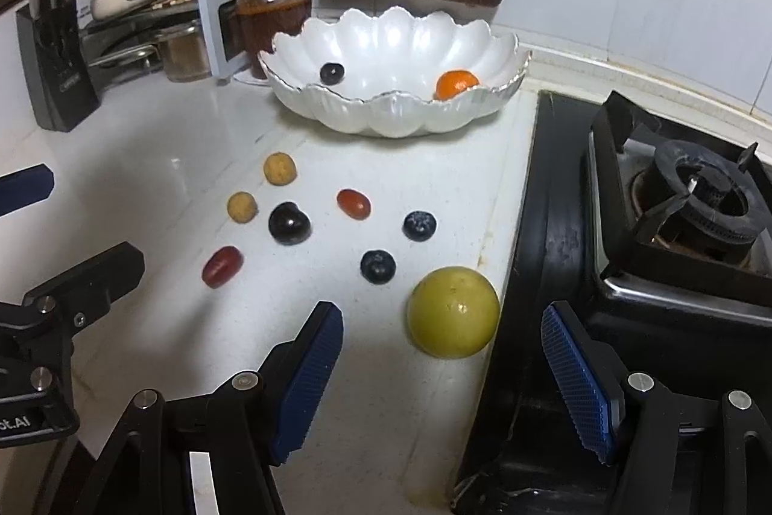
Q: If the aim is to nudge the dark cherry at pixel (288, 223) so it ends up nearer the black gas stove at pixel (701, 225), should the gripper contact the dark cherry at pixel (288, 223) on its left or right side from the camera's perspective?
A: right
B: left
A: B
Q: Told to pick the object farther left in the photo, which should the robot choose: the yellow-green fruit at pixel (453, 311) or the dark grape at pixel (332, 73)?
A: the dark grape
B: the yellow-green fruit
A: A
Q: If the black gas stove at pixel (701, 225) is nudged a bit to the right in the camera view, does the horizontal gap between it and the cherry tomato at pixel (353, 204) shrink?
A: yes
B: no
A: B
Q: Panning which way, right or left, would be sensible if you want the red jujube at pixel (222, 267) centred in the shot?
A: right
B: left
A: B
Q: Looking from the camera, where would a wedge on the cherry tomato at pixel (353, 204) stop it from drifting sideways into the red jujube at pixel (222, 267), right or left?
A: left
B: right
A: A
